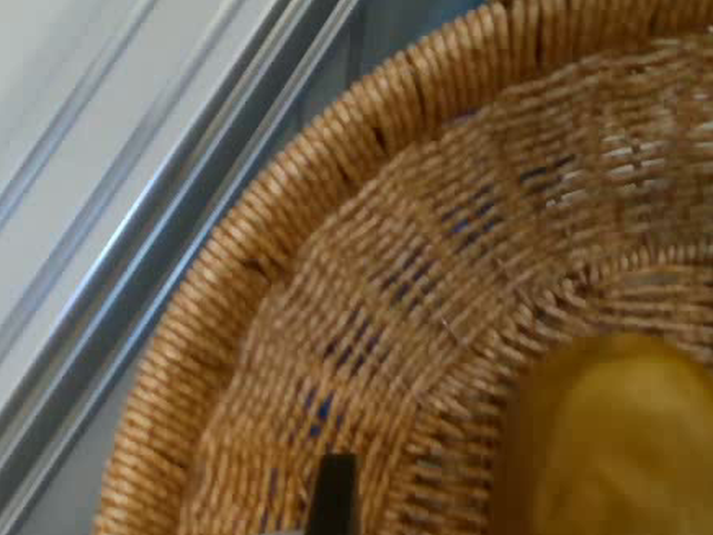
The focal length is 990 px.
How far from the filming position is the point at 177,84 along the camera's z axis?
0.358 meters

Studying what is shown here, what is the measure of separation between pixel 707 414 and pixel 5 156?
0.272 m

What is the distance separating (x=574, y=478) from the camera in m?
0.195

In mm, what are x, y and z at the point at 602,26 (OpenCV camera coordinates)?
(54, -52, 217)

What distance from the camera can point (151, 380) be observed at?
0.209 meters

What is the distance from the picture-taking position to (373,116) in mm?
218

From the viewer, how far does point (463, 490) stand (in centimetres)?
24.9

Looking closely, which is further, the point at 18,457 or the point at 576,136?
the point at 18,457

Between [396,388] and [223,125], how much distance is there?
5.82 inches

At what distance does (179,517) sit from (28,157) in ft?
0.628

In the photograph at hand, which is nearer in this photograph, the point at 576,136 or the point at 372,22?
the point at 576,136

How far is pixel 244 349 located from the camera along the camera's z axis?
0.228 meters

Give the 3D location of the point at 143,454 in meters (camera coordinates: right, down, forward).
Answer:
(-0.044, 0.039, 0.207)

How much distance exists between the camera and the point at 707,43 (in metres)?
0.220

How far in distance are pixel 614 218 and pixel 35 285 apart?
0.200 m

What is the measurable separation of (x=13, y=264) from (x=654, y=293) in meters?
0.219

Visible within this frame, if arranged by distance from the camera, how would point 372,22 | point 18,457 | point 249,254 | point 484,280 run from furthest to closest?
point 372,22, point 18,457, point 484,280, point 249,254

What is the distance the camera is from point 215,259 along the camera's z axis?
21.6 cm

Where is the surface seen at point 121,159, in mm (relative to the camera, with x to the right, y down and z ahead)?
(-82, -38, 354)

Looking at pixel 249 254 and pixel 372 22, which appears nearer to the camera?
pixel 249 254

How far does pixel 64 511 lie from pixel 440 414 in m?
0.183

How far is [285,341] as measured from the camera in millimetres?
235

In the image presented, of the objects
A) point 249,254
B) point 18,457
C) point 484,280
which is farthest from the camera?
point 18,457
